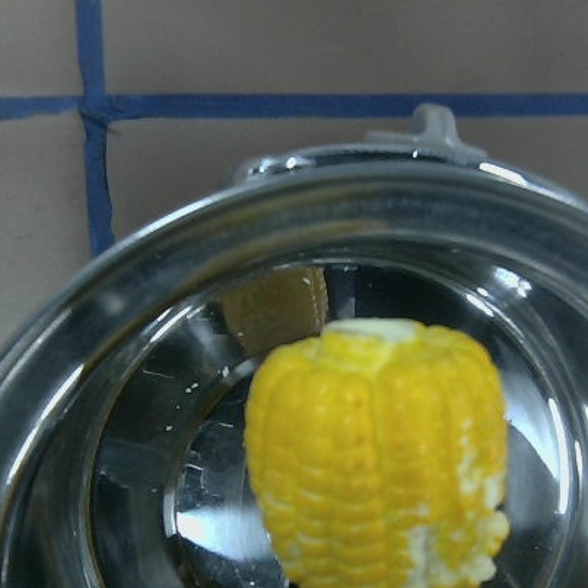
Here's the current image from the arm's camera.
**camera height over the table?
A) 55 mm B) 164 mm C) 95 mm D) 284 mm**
D

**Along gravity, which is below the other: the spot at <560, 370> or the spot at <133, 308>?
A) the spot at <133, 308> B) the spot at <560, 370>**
B

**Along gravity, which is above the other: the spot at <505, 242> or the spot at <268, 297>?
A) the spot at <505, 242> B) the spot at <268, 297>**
A

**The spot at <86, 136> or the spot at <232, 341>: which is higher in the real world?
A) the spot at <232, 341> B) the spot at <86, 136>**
A

